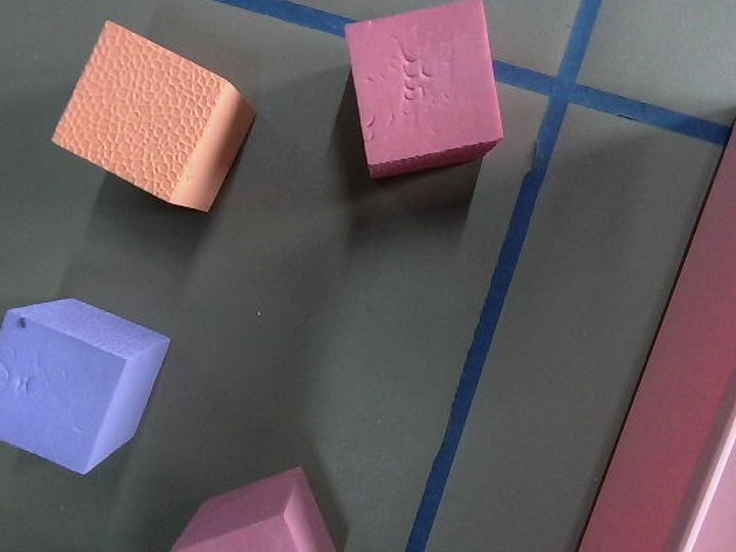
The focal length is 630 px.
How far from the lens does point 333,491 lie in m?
0.345

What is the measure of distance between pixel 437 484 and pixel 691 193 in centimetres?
20.2

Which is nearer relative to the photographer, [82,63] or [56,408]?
[56,408]

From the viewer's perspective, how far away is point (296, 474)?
33.6 centimetres

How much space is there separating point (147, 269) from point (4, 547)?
0.182 meters

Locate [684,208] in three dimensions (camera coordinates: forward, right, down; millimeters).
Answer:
(331, 163, -35)

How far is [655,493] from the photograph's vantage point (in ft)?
0.909

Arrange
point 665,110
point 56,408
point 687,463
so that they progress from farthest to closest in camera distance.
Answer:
point 665,110 → point 56,408 → point 687,463

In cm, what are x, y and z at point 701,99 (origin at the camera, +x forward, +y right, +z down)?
(32.8, 16.9, -9.0)

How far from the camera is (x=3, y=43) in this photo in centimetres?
33.9

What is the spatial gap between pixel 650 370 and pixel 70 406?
11.23 inches

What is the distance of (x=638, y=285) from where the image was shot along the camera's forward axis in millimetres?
333

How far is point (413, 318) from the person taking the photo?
13.33 inches

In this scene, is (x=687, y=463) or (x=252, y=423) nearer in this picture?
(x=687, y=463)

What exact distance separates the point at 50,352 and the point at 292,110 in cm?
16.9

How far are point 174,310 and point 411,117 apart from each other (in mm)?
165

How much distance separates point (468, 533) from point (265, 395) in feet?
0.439

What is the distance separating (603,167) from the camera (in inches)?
13.03

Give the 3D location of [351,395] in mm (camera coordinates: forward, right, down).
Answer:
(342, -9, 65)

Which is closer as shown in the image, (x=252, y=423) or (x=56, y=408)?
(x=56, y=408)

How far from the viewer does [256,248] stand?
340 millimetres

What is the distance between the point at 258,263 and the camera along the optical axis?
34.0 centimetres

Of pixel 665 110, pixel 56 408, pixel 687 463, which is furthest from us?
pixel 665 110
